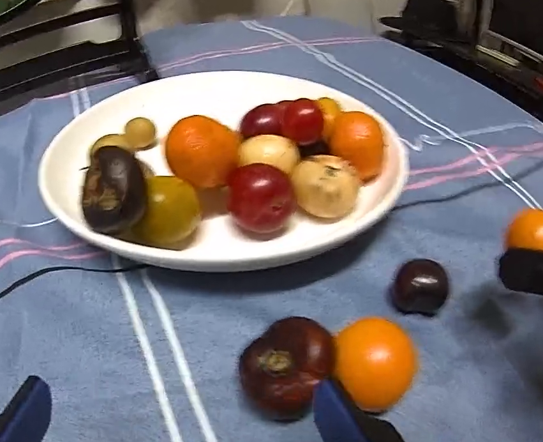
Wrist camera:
range to pixel (x=82, y=344): 165 mm
pixel (x=134, y=170) depth value: 178 mm
pixel (x=204, y=140) depth (from camera): 211 mm
camera range to pixel (x=310, y=433): 145 mm
pixel (x=92, y=366) camera distance: 158 mm
more distant of pixel (x=475, y=178) / pixel (x=428, y=437): pixel (x=475, y=178)
